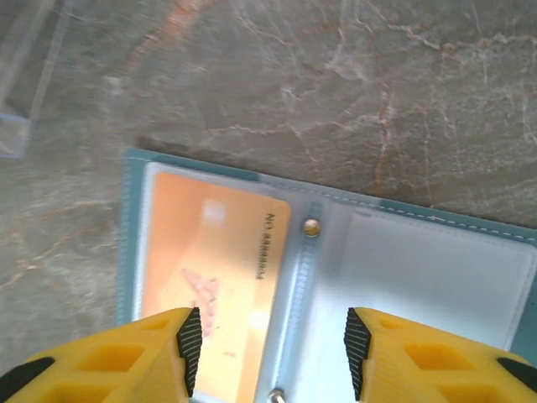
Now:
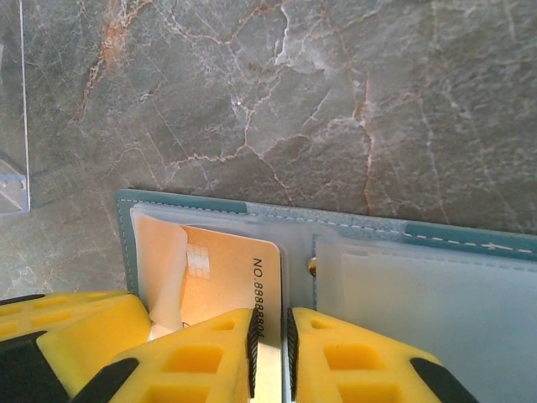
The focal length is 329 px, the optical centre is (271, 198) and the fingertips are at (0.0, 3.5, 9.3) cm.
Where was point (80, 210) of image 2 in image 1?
[90, 161]
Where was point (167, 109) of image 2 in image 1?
[218, 84]
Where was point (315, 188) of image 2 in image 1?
[338, 164]
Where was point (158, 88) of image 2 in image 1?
[214, 66]
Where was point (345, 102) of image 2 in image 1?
[373, 105]
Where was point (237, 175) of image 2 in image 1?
[273, 146]
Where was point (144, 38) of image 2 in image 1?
[212, 23]
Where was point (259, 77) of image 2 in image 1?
[310, 75]
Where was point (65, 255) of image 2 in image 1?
[55, 206]
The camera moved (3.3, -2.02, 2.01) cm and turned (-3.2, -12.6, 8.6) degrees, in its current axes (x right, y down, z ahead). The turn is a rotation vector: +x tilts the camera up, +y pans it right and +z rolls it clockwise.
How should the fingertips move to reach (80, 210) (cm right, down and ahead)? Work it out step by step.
In image 1: (90, 161)
Lens distortion: small
With the camera's turn undone = (90, 161) rotated by (3.2, 12.6, -8.6) degrees = (170, 167)
Shift in x = 170 − 80 = 90 px
Pixels from centre = 170 − 271 = -101 px
Depth = (focal length × move right − pixels from centre × move ahead) ÷ shift = (329 × 3.3 − (-101) × 2.01) ÷ 90 = (1085.7 − (-203.01)) ÷ 90 = 1288.71 ÷ 90 = 14.3 cm
Right of the camera = (x − centre x) × depth ÷ focal length = (80 − 271) × 14.3 ÷ 329 = -8.3 cm
Down from the camera = (y − centre y) × depth ÷ focal length = (210 − 198) × 14.3 ÷ 329 = 0.5 cm
Offset = (right, down, depth) − fingertips = (-8.3, 0.5, 14.3) − (0.0, 3.5, 9.3) = (-8.3, -3.0, 5.0) cm
Would closing now pinch that exact spot? no
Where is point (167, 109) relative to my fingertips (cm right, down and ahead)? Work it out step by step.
In image 1: (218, 84)
Lens distortion: small
With the camera's turn undone = (218, 84) rotated by (3.2, 12.6, -8.6) degrees = (272, 69)
Shift in x = 272 − 167 = 105 px
Pixels from centre = 272 − 271 = 1 px
Depth = (focal length × move right − pixels from centre × move ahead) ÷ shift = (329 × 3.3 − 1 × 2.01) ÷ 105 = (1085.7 − 2.01) ÷ 105 = 1083.69 ÷ 105 = 10.3 cm
Right of the camera = (x − centre x) × depth ÷ focal length = (167 − 271) × 10.3 ÷ 329 = -3.3 cm
Down from the camera = (y − centre y) × depth ÷ focal length = (109 − 198) × 10.3 ÷ 329 = -2.8 cm
Offset = (right, down, depth) − fingertips = (-3.3, -2.8, 10.3) − (0.0, 3.5, 9.3) = (-3.3, -6.3, 1.0) cm
Would closing now pinch that exact spot? no
